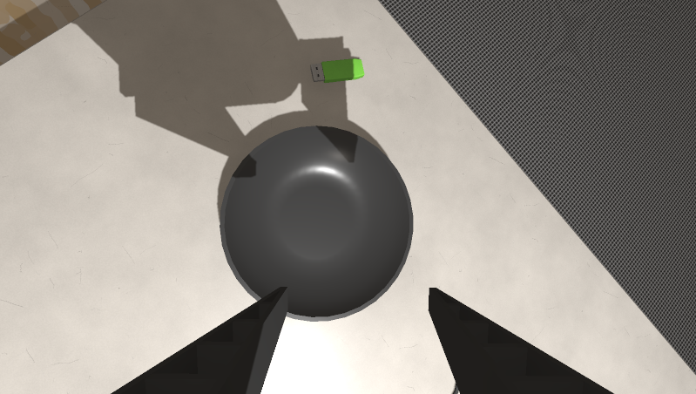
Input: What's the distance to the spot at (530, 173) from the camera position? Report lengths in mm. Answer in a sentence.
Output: The distance between the lens and the spot at (530, 173) is 1360 mm.
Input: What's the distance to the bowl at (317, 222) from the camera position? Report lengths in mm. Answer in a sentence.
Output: The distance between the lens and the bowl at (317, 222) is 295 mm.
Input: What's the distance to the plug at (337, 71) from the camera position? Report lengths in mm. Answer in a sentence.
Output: The distance between the lens and the plug at (337, 71) is 308 mm.
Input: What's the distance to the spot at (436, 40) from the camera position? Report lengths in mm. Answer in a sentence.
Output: The distance between the lens and the spot at (436, 40) is 1327 mm.
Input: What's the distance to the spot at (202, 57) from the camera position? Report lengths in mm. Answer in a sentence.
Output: The distance between the lens and the spot at (202, 57) is 292 mm.
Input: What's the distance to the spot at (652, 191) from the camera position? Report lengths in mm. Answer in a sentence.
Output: The distance between the lens and the spot at (652, 191) is 1483 mm.
